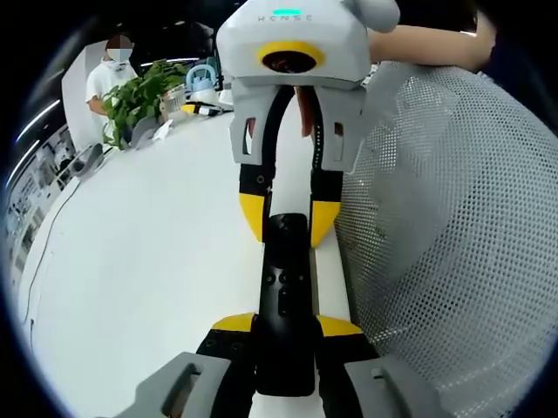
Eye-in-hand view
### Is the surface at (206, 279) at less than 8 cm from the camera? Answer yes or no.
no

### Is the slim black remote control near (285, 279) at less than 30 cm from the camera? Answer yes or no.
yes

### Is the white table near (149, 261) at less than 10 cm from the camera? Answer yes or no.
no

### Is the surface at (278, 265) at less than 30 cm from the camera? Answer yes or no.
yes

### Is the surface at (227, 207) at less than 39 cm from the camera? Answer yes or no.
yes

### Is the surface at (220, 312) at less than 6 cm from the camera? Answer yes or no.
no

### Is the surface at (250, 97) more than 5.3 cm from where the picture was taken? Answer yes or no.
yes

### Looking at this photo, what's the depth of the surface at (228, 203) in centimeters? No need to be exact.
21 cm

